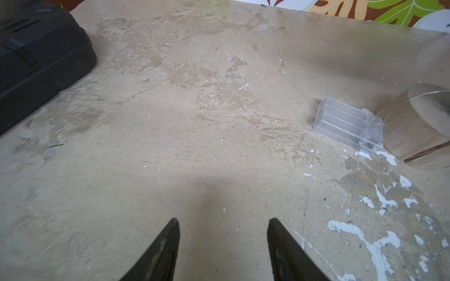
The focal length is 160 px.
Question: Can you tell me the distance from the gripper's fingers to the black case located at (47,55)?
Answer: 10.4 in

